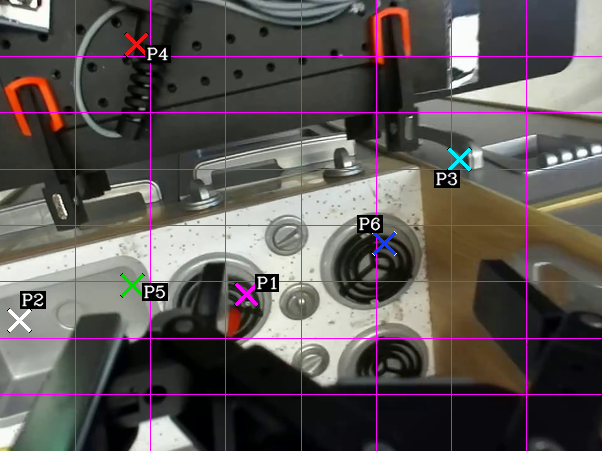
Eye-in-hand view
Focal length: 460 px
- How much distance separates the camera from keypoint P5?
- Roughly 61.2 centimeters
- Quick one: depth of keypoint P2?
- Roughly 59.5 centimeters
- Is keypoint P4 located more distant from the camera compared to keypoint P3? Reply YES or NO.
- NO
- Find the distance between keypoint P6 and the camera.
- Roughly 56.0 centimeters
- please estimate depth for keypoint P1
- Roughly 56.4 centimeters
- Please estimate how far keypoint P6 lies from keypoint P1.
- Roughly 17.9 centimeters
